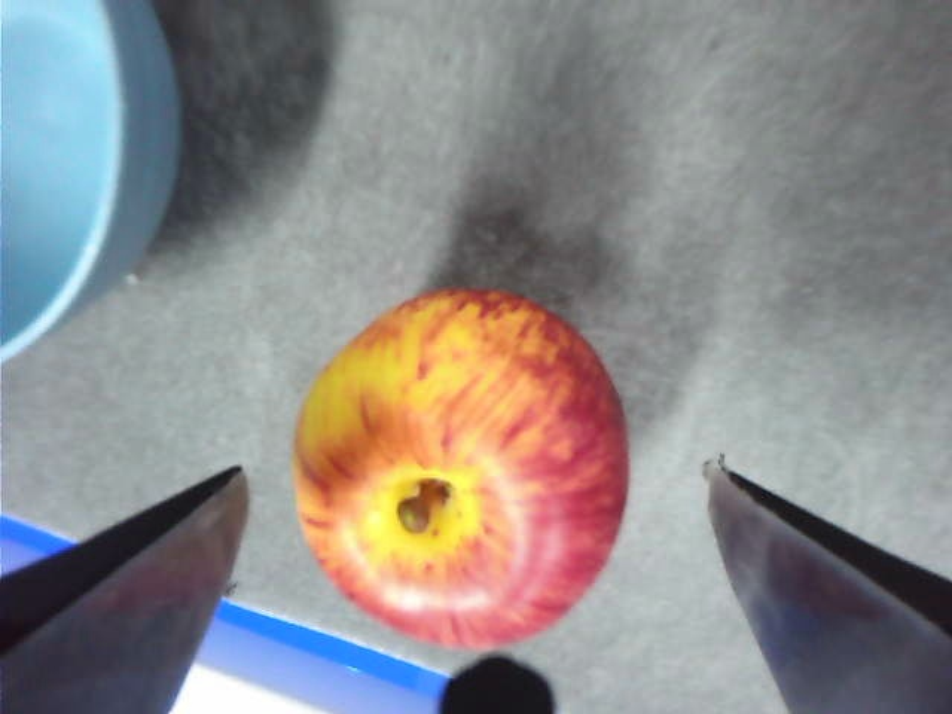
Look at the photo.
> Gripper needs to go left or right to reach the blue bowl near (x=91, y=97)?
left
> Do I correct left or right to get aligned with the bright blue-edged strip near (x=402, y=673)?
left
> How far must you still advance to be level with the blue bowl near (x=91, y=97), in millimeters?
85 mm
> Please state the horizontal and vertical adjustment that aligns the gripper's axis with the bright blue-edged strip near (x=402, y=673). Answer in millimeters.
27 mm left, 101 mm down
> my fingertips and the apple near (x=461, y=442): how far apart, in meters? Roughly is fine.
0.02 m
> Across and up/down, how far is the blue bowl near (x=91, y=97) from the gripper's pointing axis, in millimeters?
110 mm left, 72 mm up
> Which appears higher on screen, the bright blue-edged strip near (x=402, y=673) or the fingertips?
the fingertips
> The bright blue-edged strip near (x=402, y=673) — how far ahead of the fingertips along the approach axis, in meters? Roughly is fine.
0.05 m
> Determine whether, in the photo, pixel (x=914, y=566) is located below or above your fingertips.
below
